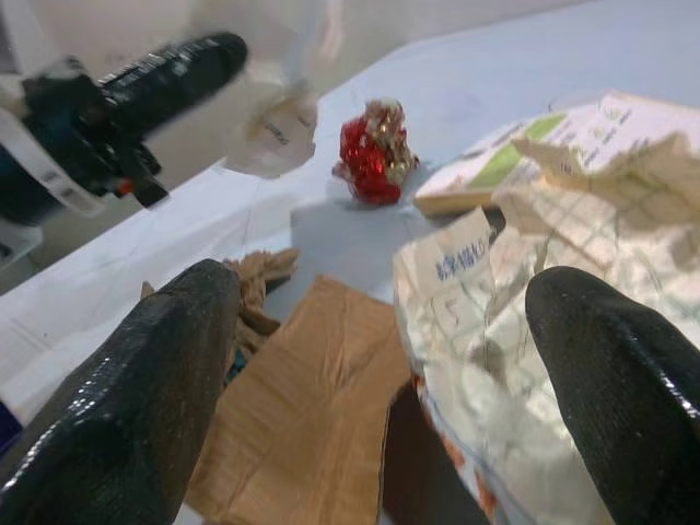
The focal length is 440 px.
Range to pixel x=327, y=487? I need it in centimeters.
13.7 cm
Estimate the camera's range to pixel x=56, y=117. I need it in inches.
7.3 in
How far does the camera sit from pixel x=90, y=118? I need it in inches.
7.5 in
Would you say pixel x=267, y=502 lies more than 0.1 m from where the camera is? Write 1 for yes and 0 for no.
1
